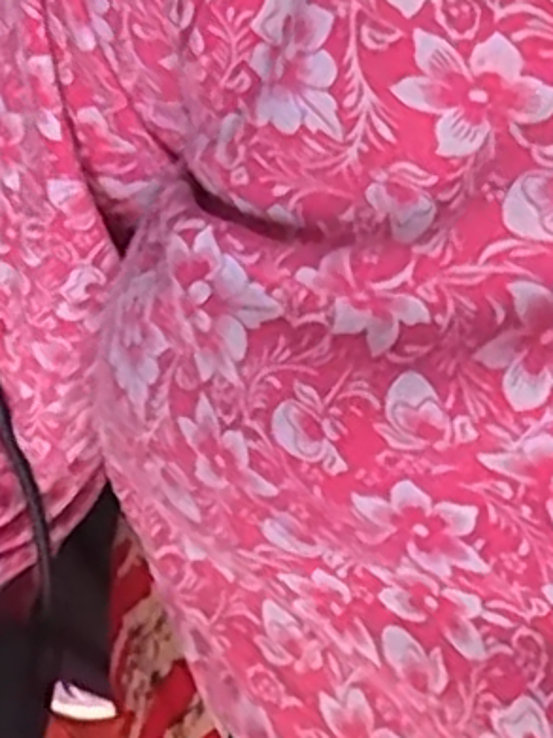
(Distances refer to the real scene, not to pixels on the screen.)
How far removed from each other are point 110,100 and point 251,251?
0.251ft

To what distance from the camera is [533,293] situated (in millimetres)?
210

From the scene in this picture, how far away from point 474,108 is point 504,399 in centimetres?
5.2

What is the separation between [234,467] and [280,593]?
0.159 ft

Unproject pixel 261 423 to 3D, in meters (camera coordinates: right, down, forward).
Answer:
(-0.003, 0.012, 0.255)

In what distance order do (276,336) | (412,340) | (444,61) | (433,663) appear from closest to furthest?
(444,61) → (412,340) → (276,336) → (433,663)

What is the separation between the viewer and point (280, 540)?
0.922ft

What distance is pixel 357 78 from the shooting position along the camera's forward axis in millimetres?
208

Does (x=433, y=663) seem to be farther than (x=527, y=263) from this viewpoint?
Yes

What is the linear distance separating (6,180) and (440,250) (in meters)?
0.18

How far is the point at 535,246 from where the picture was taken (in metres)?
0.20

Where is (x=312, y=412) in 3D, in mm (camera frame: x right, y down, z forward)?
(7, 9, 241)

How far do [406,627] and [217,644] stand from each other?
69 millimetres

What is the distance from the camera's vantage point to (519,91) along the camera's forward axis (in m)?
0.19

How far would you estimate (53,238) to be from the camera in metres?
0.34

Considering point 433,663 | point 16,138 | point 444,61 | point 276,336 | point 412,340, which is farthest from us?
point 16,138

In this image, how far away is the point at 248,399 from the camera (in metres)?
0.26

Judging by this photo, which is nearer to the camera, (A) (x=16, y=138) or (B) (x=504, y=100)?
(B) (x=504, y=100)

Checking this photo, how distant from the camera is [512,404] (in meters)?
0.21

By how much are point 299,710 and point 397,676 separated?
1.72 inches

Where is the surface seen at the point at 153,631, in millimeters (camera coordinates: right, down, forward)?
(-43, 90, 412)

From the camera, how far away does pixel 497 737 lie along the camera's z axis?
0.869ft

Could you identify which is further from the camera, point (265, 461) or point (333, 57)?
point (265, 461)
